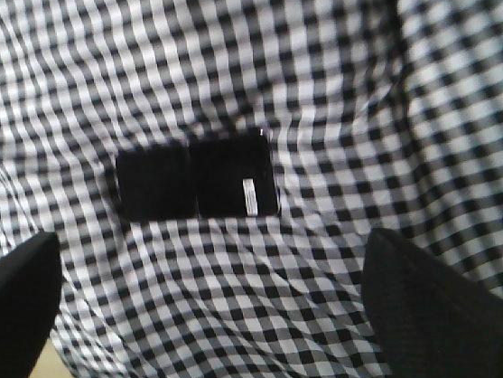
How much does the wrist need to advance for the fingertips to be even with the phone near [197, 182]?
a: 151.2 cm
b: 85.8 cm
c: 27.7 cm
d: 48.7 cm
c

Would the gripper have to move left or right to meet the phone near [197, 182]?
a: left
b: right
a

